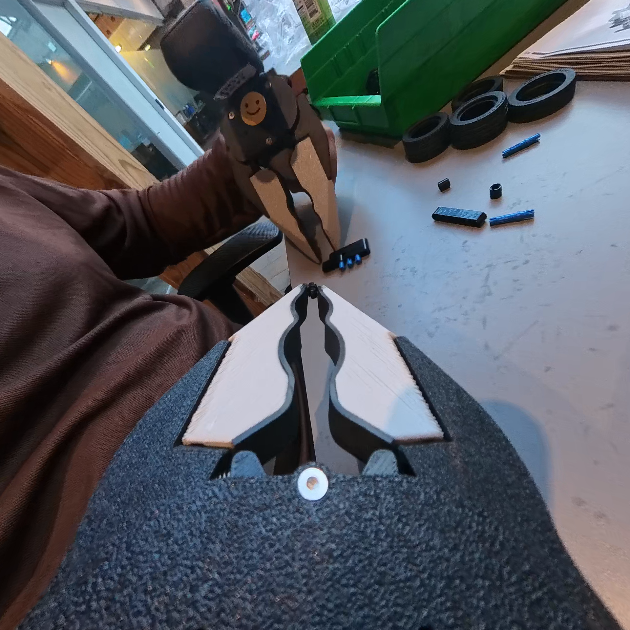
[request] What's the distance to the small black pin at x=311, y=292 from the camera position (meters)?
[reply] 0.145 m
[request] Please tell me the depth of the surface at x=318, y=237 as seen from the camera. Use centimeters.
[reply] 29.4 cm
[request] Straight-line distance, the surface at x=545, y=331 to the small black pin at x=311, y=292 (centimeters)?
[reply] 12.1 cm
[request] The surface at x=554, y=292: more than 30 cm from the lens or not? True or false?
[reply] false
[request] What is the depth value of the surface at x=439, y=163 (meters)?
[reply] 0.252 m
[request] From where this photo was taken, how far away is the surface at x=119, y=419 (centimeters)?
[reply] 18.7 cm
